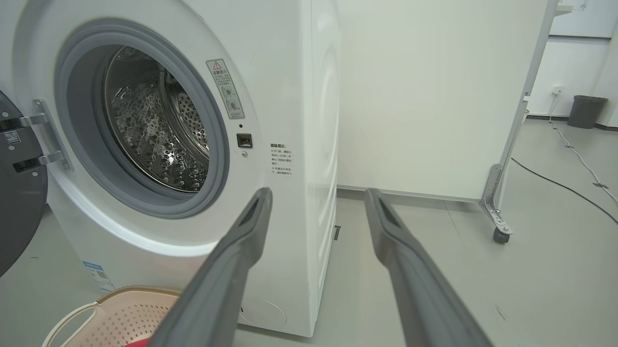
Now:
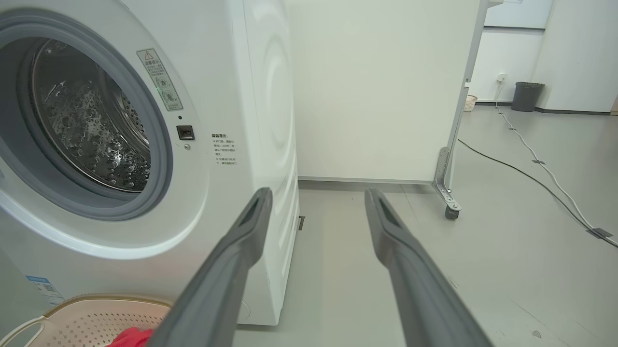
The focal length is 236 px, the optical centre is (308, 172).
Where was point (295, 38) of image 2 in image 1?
[343, 47]
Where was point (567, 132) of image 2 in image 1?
out of view
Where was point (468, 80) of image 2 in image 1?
[528, 93]
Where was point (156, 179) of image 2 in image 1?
[212, 182]
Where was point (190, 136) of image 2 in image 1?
[249, 144]
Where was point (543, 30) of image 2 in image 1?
[609, 39]
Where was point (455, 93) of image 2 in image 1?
[511, 107]
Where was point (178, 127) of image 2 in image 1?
[238, 135]
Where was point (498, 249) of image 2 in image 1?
[553, 281]
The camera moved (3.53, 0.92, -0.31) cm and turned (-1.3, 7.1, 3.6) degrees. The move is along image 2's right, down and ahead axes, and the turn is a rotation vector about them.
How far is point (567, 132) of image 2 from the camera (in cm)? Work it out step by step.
In image 1: out of view, so can't triangulate
Depth ≈ 178.6 cm
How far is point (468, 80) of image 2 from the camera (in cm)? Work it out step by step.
In image 1: (528, 93)
Lens distortion: too large to triangulate
Depth ≈ 80.1 cm
